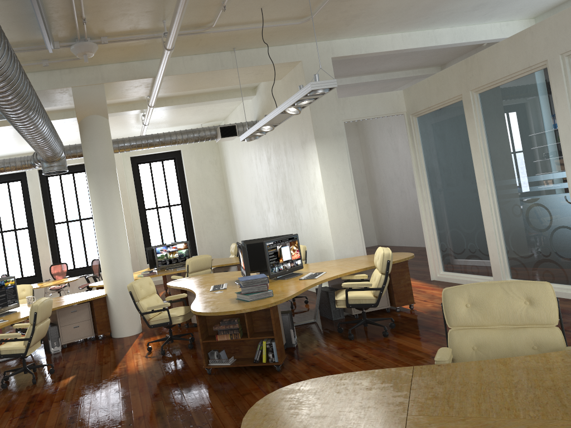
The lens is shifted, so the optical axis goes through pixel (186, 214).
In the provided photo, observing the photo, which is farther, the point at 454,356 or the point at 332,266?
the point at 332,266

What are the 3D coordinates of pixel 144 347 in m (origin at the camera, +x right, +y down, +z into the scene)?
(-0.62, 1.95, 7.21)

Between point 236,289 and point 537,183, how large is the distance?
4.16m

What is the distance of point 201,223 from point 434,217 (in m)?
7.63

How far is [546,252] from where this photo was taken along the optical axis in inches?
255

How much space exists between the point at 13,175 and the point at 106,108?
24.4ft

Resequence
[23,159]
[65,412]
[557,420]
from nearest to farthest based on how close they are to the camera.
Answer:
[557,420]
[65,412]
[23,159]

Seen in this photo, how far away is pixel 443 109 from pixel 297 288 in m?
4.42

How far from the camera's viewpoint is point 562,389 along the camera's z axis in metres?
2.10

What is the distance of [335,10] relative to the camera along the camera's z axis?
7.28 meters

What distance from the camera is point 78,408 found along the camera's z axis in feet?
16.5

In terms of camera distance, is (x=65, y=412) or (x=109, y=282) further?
(x=109, y=282)

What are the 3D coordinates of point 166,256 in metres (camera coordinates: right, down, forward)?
(-0.45, 0.93, 10.97)

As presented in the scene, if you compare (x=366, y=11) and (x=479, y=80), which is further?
(x=366, y=11)

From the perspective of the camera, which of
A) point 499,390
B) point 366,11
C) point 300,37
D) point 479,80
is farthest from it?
point 300,37

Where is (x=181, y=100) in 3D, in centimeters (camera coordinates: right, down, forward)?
(-11, -251, 1090)

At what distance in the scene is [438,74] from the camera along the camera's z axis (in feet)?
25.7

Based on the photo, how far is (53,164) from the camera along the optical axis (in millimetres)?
9791

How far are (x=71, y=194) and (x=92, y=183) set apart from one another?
44.2 ft

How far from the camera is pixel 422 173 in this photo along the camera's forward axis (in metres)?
8.64

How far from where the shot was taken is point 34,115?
21.2 ft

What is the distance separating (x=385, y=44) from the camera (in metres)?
8.77

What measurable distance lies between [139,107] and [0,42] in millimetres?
6542
